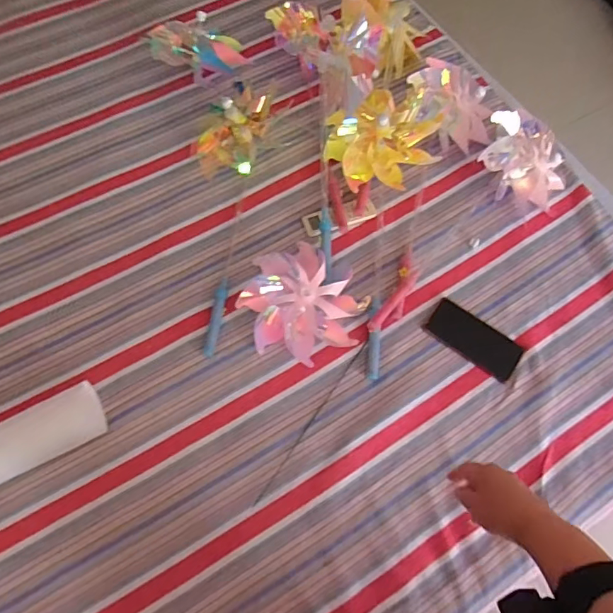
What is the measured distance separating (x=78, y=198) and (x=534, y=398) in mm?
913

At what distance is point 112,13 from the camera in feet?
3.322

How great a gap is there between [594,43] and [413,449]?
1692mm

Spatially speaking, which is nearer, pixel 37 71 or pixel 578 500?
pixel 578 500

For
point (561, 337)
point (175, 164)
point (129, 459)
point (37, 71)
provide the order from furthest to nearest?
point (37, 71) → point (175, 164) → point (561, 337) → point (129, 459)

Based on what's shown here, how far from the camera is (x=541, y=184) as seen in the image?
856mm

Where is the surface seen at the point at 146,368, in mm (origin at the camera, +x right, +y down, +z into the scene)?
(-261, 101, 765)

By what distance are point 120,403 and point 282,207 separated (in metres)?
0.437

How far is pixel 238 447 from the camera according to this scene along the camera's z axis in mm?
722

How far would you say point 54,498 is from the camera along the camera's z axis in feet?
2.260

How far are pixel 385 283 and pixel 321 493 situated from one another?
0.369 m

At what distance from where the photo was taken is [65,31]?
40.01 inches

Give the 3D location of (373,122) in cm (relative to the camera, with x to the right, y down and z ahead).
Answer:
(11.9, -32.8, 83.3)

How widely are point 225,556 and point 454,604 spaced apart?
331mm

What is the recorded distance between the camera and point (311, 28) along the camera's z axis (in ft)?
3.094

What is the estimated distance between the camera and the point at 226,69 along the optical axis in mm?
942

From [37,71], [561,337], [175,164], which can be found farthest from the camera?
[37,71]

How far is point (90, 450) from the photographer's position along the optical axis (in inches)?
28.00

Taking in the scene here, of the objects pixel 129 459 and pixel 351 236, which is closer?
pixel 129 459

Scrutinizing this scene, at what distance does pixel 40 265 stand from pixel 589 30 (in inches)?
74.63

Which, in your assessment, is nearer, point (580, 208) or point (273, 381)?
point (273, 381)

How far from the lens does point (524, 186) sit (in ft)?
2.762

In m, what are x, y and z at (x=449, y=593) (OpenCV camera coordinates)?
(0.203, 0.408, 0.664)
